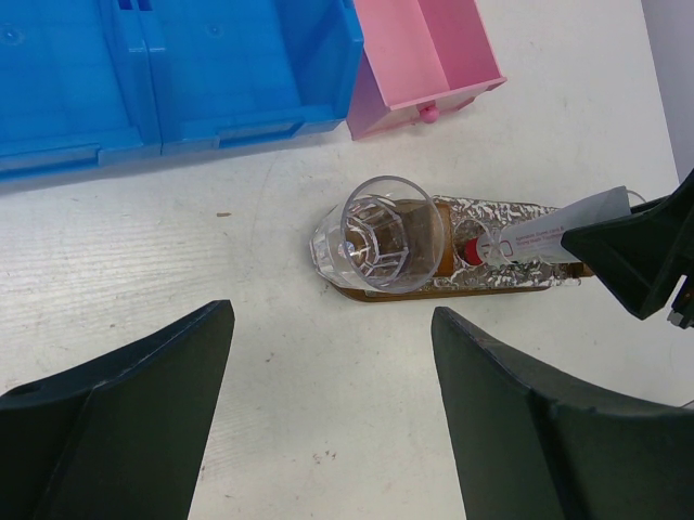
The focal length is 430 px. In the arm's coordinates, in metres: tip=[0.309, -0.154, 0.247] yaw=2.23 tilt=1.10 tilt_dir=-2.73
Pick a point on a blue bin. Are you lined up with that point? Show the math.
Blue bin: pixel (78, 107)
Spot straight below the gripper: (222, 324)
Gap right in the picture ~ -0.120 m
Gap up in the picture ~ 0.162 m
Picture right, in the arm's axes = (cos(yaw), sin(yaw)) = (cos(2.23), sin(2.23)) = (-0.612, 0.790)
Picture up, in the arm's axes = (-sin(yaw), cos(yaw)) = (-0.790, -0.612)
Move = gap right * picture right + gap up * picture up = -0.120 * (-0.612, 0.790) + 0.162 * (-0.790, -0.612) = (-0.055, -0.194) m
Target = tip + move = (0.309, -0.154) + (-0.055, -0.194) = (0.254, -0.348) m
Length of the move = sqrt((-0.055)**2 + (-0.194)**2) = 0.202 m
Lined up (within 0.02 m)? 0.202 >= 0.02, so no
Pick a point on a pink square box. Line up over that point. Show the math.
Pink square box: pixel (427, 62)
Spot straight below the gripper: (222, 324)
Gap right in the picture ~ 0.203 m
Gap up in the picture ~ 0.292 m
Picture right, in the arm's axes = (cos(yaw), sin(yaw)) = (cos(2.23), sin(2.23)) = (-0.612, 0.790)
Picture up, in the arm's axes = (-sin(yaw), cos(yaw)) = (-0.790, -0.612)
Move = gap right * picture right + gap up * picture up = 0.203 * (-0.612, 0.790) + 0.292 * (-0.790, -0.612) = (-0.355, -0.018) m
Target = tip + move = (0.309, -0.154) + (-0.355, -0.018) = (-0.046, -0.172) m
Length of the move = sqrt((-0.355)**2 + (-0.018)**2) = 0.355 m
Lined up to begin with (within 0.02 m)? 0.355 >= 0.02, so no
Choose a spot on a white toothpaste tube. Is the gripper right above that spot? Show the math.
White toothpaste tube: pixel (531, 241)
Spot straight below the gripper: (222, 324)
Gap right in the picture ~ 0.219 m
Gap up in the picture ~ 0.068 m
Picture right, in the arm's axes = (cos(yaw), sin(yaw)) = (cos(2.23), sin(2.23)) = (-0.612, 0.790)
Picture up, in the arm's axes = (-sin(yaw), cos(yaw)) = (-0.790, -0.612)
Move = gap right * picture right + gap up * picture up = 0.219 * (-0.612, 0.790) + 0.068 * (-0.790, -0.612) = (-0.188, 0.131) m
Target = tip + move = (0.309, -0.154) + (-0.188, 0.131) = (0.121, -0.023) m
Length of the move = sqrt((-0.188)**2 + 0.131**2) = 0.229 m
Lined up (within 0.02 m)? 0.229 >= 0.02, so no
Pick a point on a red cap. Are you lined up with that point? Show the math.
Red cap: pixel (473, 259)
Spot straight below the gripper: (222, 324)
Gap right in the picture ~ 0.185 m
Gap up in the picture ~ 0.055 m
Picture right, in the arm's axes = (cos(yaw), sin(yaw)) = (cos(2.23), sin(2.23)) = (-0.612, 0.790)
Picture up, in the arm's axes = (-sin(yaw), cos(yaw)) = (-0.790, -0.612)
Move = gap right * picture right + gap up * picture up = 0.185 * (-0.612, 0.790) + 0.055 * (-0.790, -0.612) = (-0.157, 0.112) m
Target = tip + move = (0.309, -0.154) + (-0.157, 0.112) = (0.152, -0.042) m
Length of the move = sqrt((-0.157)**2 + 0.112**2) = 0.193 m
Lined up (within 0.02 m)? 0.193 >= 0.02, so no
